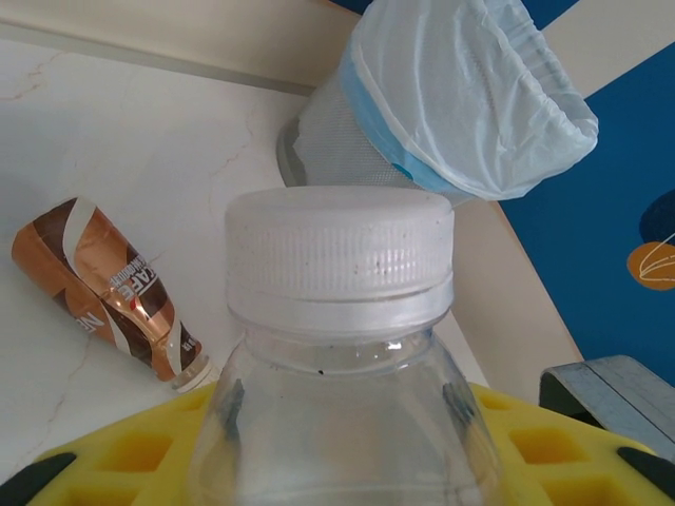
From the camera's viewpoint, is point (314, 141) closer in than point (320, 80)? Write 1 for yes and 0 for no.
1
Distance of point (392, 171) from the lens, in metres?
0.419 m
Point (273, 59) vs point (54, 210): how much deeper into the scene is the first, in metres?
0.315 m
Estimate the distance from the camera to point (173, 196). [metres]
0.391 m
Depth of point (306, 36) from the viewer, in metres?
0.556 m
How distant is point (314, 141) from point (54, 210), in metres?
0.276 m
what's the real distance point (320, 80) to point (273, 59)
[metres]
0.112 m
